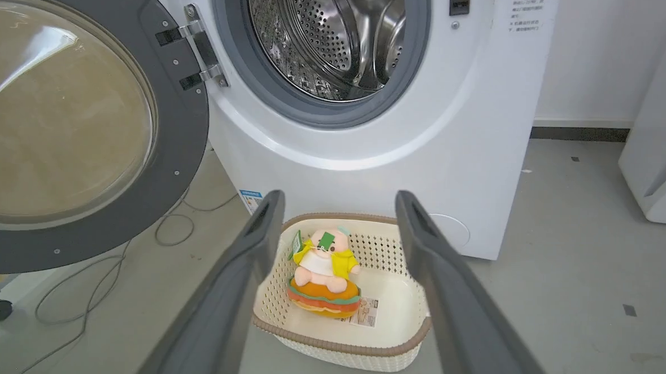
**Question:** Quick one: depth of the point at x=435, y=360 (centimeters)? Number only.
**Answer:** 46.4

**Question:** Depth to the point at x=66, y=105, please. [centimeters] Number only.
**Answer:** 37.1

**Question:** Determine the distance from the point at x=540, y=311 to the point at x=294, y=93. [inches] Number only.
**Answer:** 24.1

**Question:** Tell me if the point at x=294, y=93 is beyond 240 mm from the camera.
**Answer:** yes

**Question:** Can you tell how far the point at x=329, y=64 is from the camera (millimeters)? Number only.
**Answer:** 811

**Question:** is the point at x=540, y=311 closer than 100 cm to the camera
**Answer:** yes

